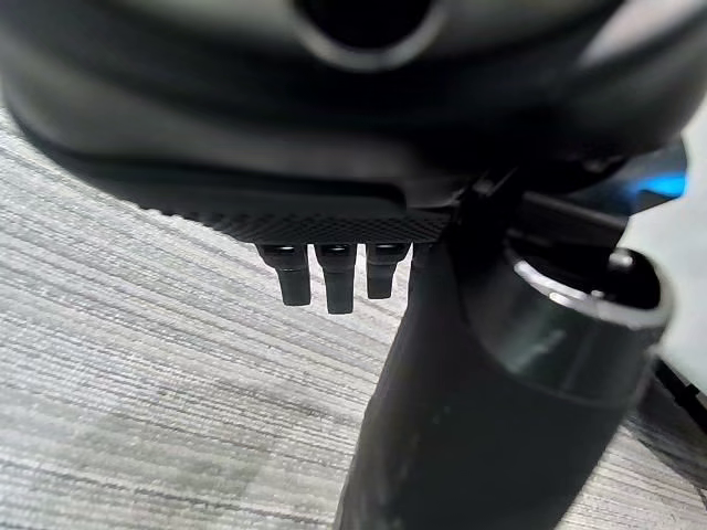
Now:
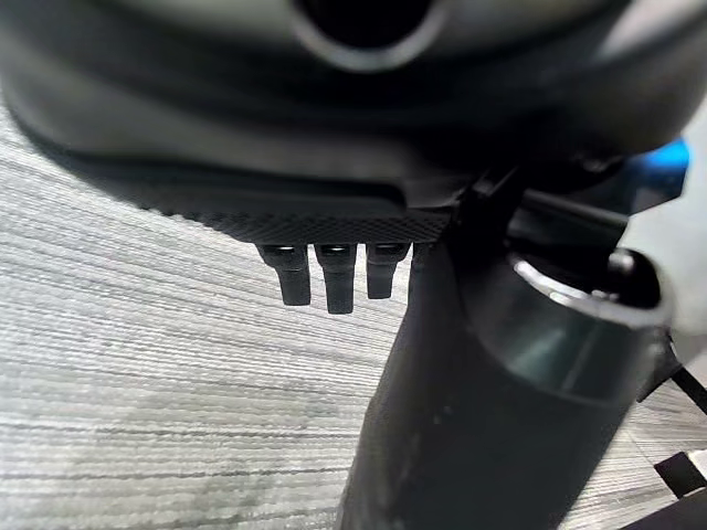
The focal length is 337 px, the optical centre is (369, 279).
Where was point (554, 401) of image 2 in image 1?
on the gripper
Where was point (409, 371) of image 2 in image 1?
on the gripper
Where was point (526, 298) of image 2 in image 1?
on the gripper
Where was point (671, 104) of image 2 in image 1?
on the gripper
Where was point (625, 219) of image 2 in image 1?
on the gripper
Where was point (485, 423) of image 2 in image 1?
on the gripper
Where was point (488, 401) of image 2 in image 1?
on the gripper
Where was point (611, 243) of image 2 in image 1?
on the gripper
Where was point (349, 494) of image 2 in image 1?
on the gripper
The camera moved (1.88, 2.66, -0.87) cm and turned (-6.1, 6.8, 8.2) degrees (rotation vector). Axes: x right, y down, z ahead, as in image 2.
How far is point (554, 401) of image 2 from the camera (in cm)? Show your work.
Same point in image 1: it moves with the camera, so can't triangulate
Depth ≈ 5.1 cm
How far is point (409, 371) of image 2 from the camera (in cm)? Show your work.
Same point in image 1: it moves with the camera, so can't triangulate
Depth ≈ 6.8 cm
